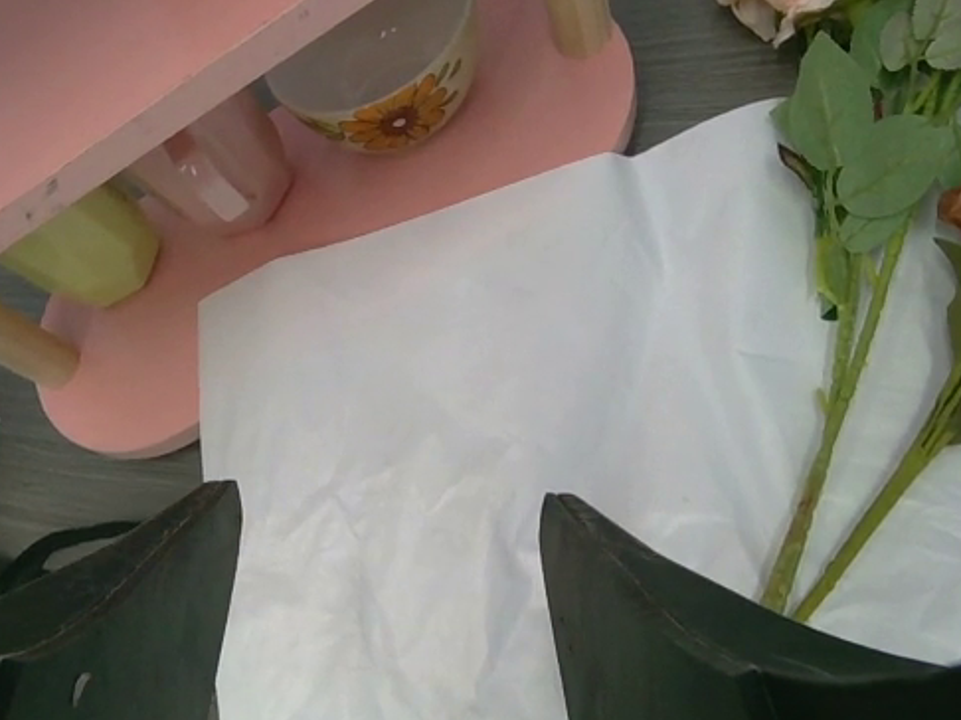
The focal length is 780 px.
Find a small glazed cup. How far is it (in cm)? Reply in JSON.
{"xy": [382, 82], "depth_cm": 38.1}
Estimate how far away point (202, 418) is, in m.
0.418
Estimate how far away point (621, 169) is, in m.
0.382
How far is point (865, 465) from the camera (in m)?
0.311
